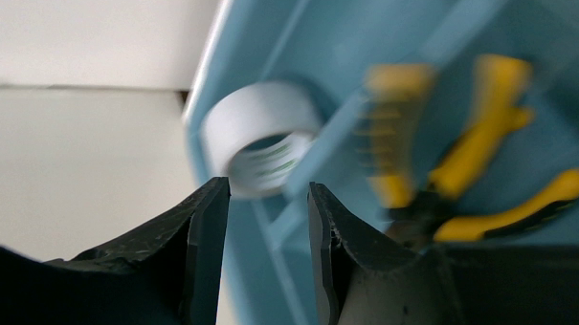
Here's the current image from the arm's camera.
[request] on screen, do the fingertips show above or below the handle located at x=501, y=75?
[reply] Below
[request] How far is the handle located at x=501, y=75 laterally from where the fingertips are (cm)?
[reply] Right by 10.9 cm
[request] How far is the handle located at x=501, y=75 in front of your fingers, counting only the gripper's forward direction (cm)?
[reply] 5.7 cm
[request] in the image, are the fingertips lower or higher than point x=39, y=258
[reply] Higher
